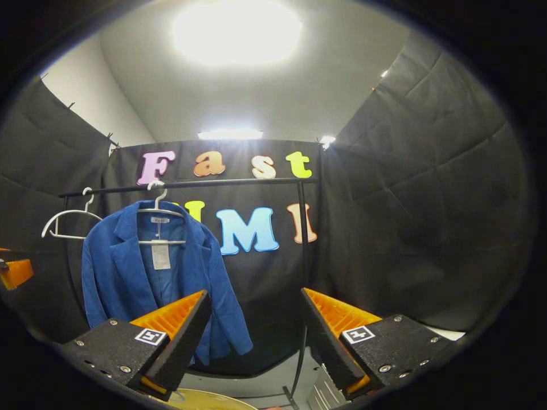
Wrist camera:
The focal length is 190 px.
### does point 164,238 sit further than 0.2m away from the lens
yep

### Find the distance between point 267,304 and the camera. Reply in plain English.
Roughly 0.98m.

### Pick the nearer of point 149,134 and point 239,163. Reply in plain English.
Pretty sure it's point 239,163.

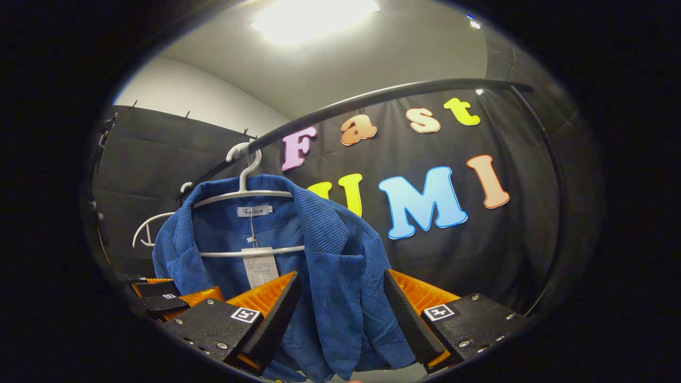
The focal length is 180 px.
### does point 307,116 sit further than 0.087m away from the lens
yep

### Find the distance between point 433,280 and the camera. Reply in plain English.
Roughly 0.61m.

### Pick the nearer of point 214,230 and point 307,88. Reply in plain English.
Pretty sure it's point 214,230.

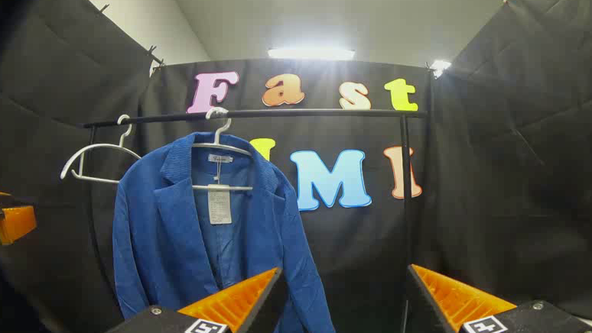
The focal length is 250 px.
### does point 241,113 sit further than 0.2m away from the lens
yep

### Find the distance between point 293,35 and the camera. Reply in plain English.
Roughly 2.63m.

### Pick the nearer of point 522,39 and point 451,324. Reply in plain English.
Pretty sure it's point 451,324.

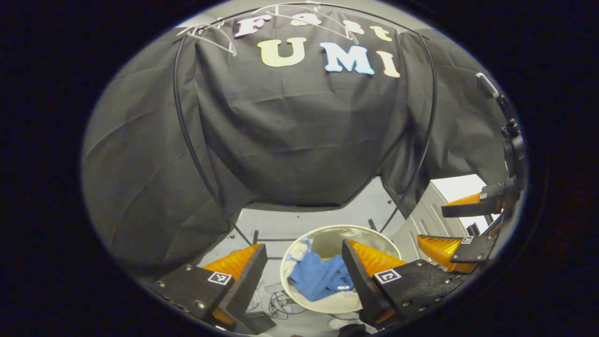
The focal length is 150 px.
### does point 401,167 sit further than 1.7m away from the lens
nope

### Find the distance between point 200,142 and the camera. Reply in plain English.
Roughly 0.74m.

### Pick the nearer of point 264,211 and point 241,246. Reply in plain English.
Pretty sure it's point 241,246.

